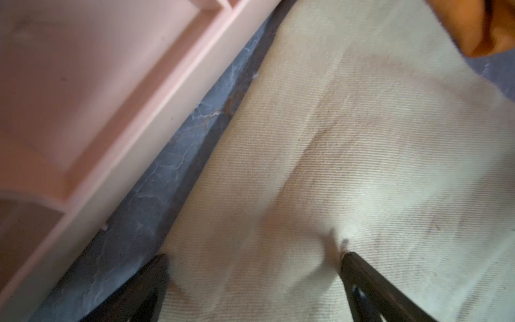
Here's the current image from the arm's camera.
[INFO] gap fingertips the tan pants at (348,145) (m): 0.077
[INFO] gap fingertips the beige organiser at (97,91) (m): 0.107
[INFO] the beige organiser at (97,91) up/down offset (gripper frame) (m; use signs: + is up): 0.077
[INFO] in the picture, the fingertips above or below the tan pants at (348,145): below
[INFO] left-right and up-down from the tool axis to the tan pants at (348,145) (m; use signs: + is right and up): [0.051, 0.050]
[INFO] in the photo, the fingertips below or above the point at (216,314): above
